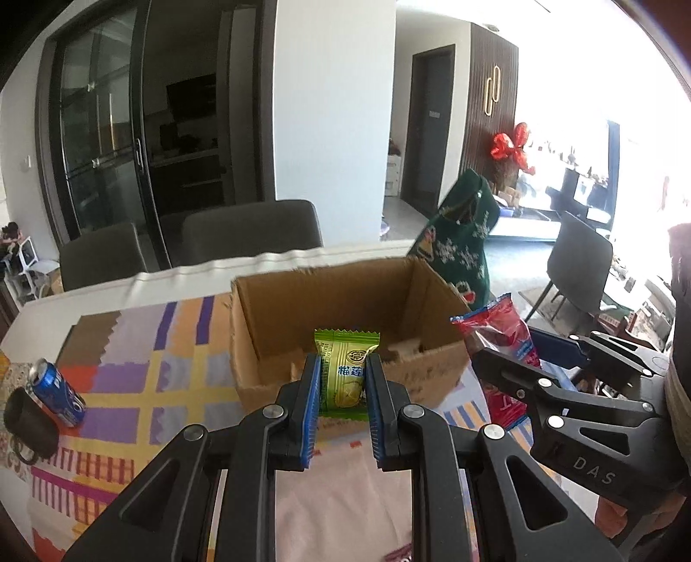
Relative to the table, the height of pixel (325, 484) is 0.0cm.
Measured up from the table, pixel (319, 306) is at 9.5cm.
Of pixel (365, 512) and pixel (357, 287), pixel (357, 287) is higher.
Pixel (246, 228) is 5.6cm above the table.
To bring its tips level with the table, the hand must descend 20.4cm.
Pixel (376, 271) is 13.7cm above the table.
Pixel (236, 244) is 2.3cm above the table.
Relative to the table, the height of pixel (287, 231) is 3.8cm.
